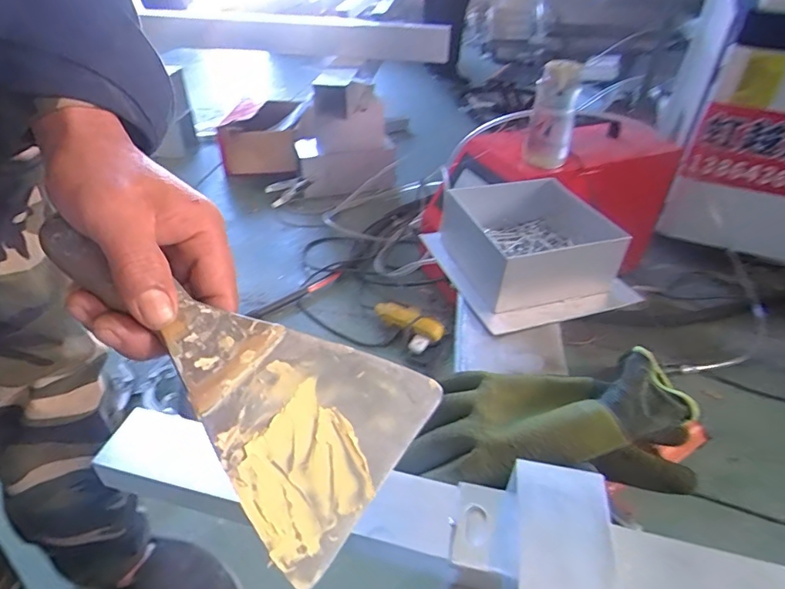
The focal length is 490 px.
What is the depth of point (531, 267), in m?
0.54
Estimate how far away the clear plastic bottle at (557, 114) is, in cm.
102.9
